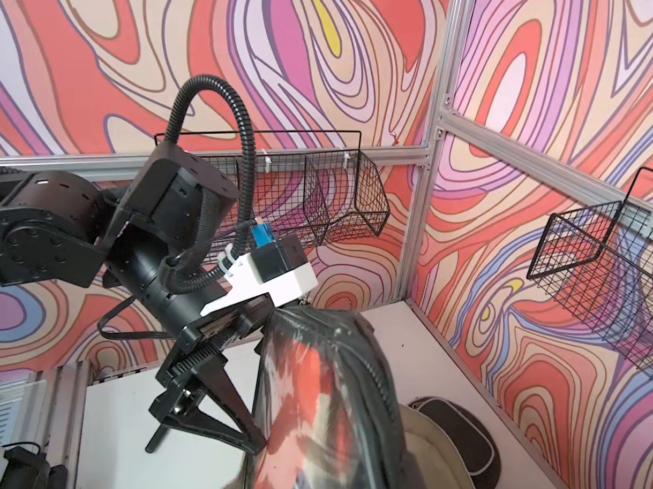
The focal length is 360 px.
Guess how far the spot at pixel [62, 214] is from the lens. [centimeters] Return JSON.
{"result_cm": 30.0}
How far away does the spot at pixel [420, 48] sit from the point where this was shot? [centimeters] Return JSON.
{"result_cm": 70.0}
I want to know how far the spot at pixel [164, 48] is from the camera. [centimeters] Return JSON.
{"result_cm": 57.4}
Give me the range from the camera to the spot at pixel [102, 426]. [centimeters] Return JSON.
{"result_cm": 65.7}
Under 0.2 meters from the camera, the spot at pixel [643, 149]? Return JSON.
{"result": false}
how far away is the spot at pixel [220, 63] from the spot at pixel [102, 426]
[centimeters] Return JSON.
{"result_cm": 58.9}
